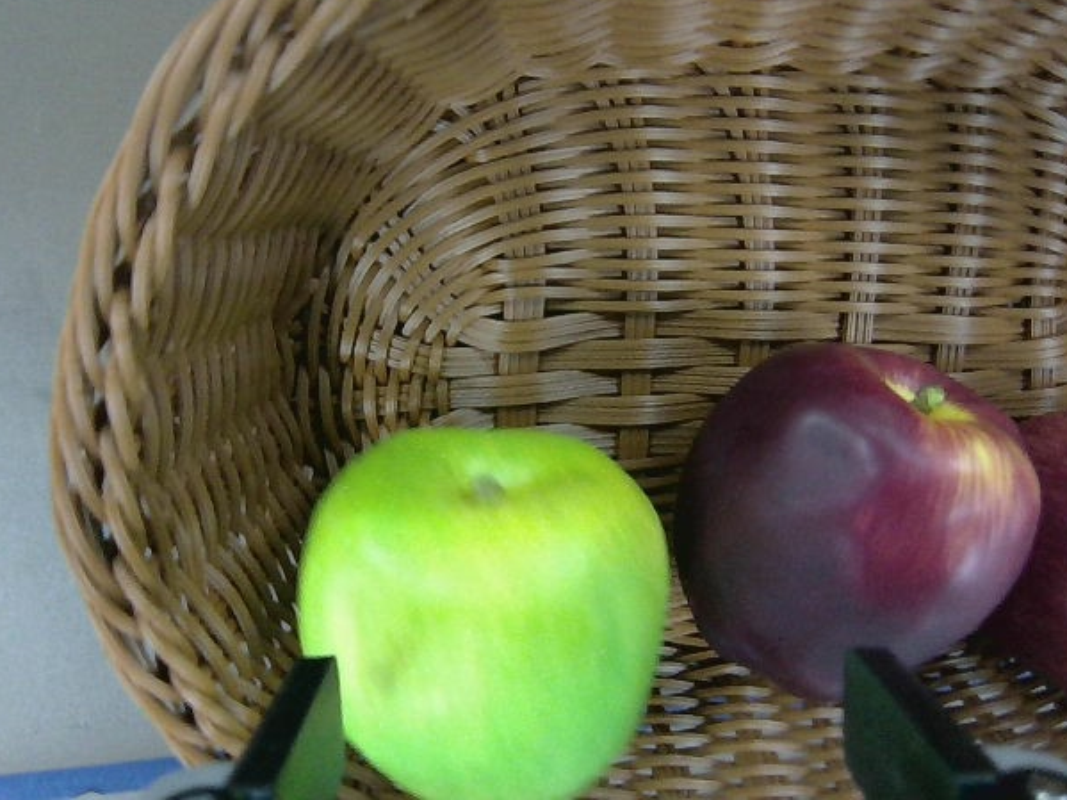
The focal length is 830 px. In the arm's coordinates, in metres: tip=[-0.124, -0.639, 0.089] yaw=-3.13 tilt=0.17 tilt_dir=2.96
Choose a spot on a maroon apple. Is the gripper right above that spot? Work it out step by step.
Maroon apple: pixel (1042, 626)
Where the gripper would land: (577, 650)
Error right in the image: about 0.130 m
Error up in the image: about -0.020 m (measured parallel to the ground, though from here the point appears above the landing spot)
Image right, in the arm's axes = (cos(yaw), sin(yaw)) = (cos(-3.13), sin(-3.13)) = (-1.000, -0.012)
Image up, in the arm's axes = (-sin(yaw), cos(yaw)) = (0.012, -1.000)
Move = error right * image right + error up * image up = 0.130 * (-1.000, -0.012) + (-0.020) * (0.012, -1.000) = (-0.130, 0.018) m
New position = tip + move = (-0.124, -0.639) + (-0.130, 0.018) = (-0.254, -0.621) m
Length of the move = sqrt((-0.130)^2 + 0.018^2) = 0.131 m
Lined up (within 0.02 m)? 0.131 >= 0.02, so no
